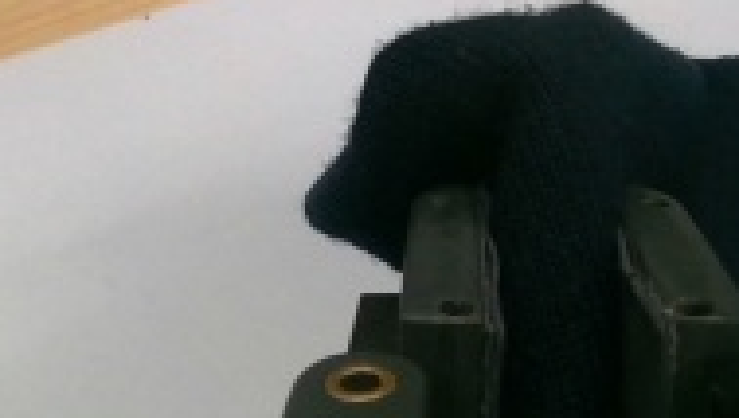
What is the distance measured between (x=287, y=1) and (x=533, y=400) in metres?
0.240

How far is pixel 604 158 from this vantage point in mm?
98

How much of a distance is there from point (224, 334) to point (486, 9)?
0.517ft

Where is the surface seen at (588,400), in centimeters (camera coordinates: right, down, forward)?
(2.3, 2.0, 8.6)

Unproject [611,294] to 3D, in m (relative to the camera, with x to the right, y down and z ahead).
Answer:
(0.026, 0.009, 0.090)

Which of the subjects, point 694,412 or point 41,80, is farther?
point 41,80

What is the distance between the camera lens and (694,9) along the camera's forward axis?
1.007ft

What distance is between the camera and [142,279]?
0.756ft

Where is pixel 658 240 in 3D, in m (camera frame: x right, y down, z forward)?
(0.032, 0.003, 0.090)

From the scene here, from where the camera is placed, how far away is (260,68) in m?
0.282

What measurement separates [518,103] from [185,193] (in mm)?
162

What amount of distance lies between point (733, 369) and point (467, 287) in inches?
1.02

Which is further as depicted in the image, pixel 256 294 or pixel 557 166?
pixel 256 294

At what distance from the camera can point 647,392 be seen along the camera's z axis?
80 mm

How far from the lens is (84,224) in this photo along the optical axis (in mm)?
242

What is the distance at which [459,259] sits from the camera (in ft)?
0.292

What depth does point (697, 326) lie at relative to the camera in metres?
0.074

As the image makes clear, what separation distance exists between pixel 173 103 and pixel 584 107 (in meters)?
0.191

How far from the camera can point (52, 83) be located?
27.5 cm

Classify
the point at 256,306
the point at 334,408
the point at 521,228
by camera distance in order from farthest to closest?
1. the point at 256,306
2. the point at 521,228
3. the point at 334,408

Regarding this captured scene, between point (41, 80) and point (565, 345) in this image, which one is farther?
point (41, 80)

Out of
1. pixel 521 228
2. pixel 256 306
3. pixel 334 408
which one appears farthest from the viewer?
pixel 256 306

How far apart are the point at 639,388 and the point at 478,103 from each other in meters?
0.040
